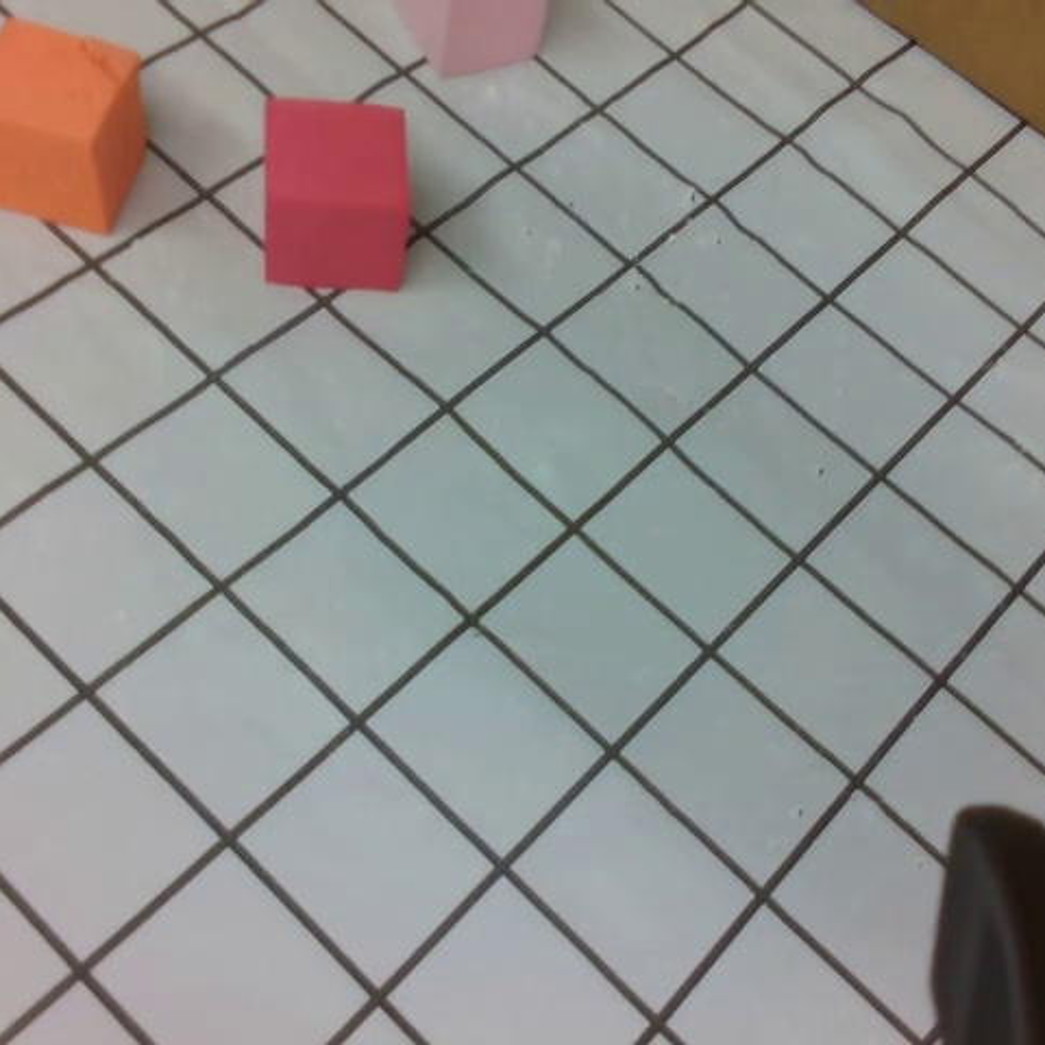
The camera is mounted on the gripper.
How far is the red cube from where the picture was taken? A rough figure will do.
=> 14 in
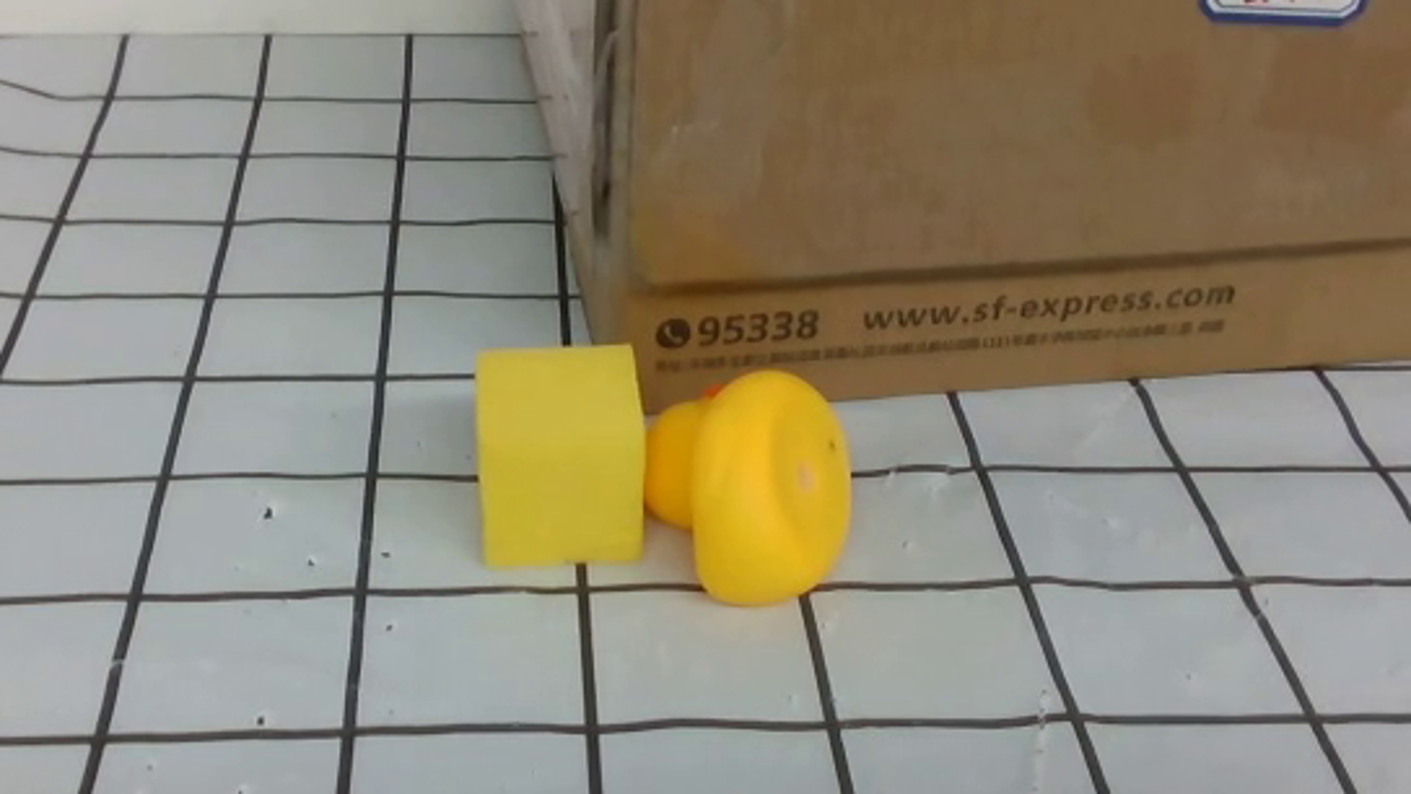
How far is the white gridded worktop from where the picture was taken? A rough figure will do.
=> 13 in
